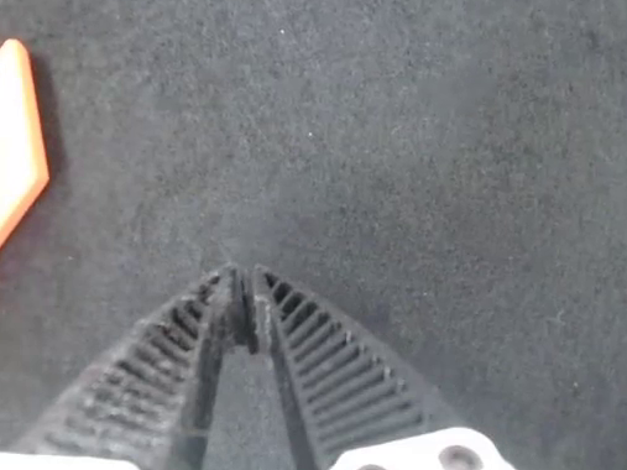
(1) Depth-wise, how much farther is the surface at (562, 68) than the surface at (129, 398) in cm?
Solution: The surface at (562, 68) sits 5.9cm further back.
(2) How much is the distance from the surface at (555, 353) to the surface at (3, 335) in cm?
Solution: About 13.8cm apart.
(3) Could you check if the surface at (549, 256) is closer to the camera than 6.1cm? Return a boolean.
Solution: false
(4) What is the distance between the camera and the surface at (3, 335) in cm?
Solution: Close to 13.6cm.
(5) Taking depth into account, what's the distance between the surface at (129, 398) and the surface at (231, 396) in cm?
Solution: roughly 5.5cm
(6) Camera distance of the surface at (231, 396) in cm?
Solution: I'd say 14.1cm.
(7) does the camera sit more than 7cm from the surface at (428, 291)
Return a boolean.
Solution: true
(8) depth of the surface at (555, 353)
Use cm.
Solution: That's 14.7cm.
